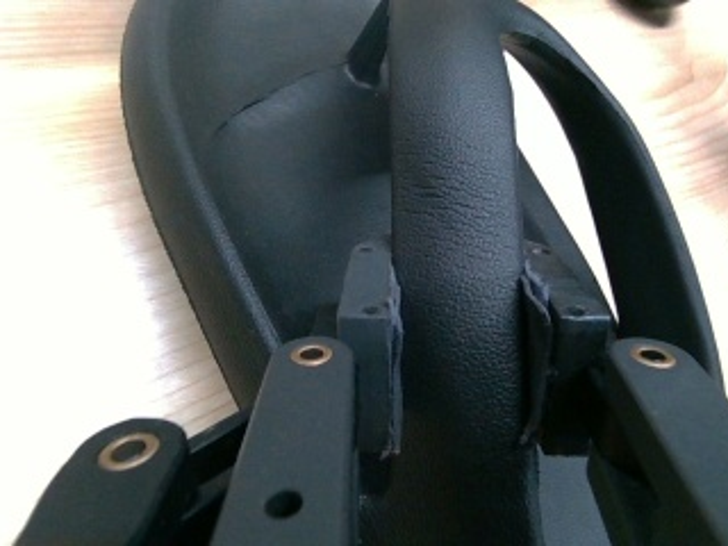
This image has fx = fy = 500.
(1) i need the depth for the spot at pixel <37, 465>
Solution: 4.9in
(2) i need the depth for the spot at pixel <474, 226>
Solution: 3.3in
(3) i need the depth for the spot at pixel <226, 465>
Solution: 2.8in
